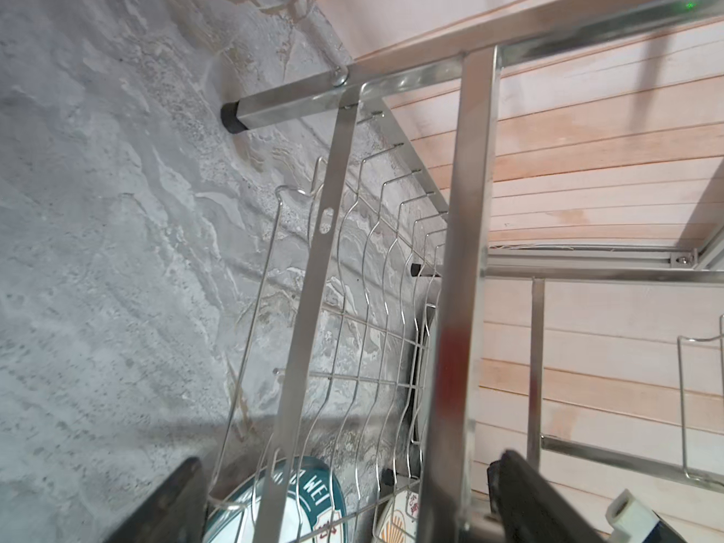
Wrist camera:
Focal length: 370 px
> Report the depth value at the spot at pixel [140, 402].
17.7 cm
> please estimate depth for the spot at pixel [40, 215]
13.9 cm
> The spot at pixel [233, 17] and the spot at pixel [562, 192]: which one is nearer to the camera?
the spot at pixel [233, 17]
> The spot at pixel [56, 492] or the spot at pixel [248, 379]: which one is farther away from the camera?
the spot at pixel [248, 379]
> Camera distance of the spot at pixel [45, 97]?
13.9 cm
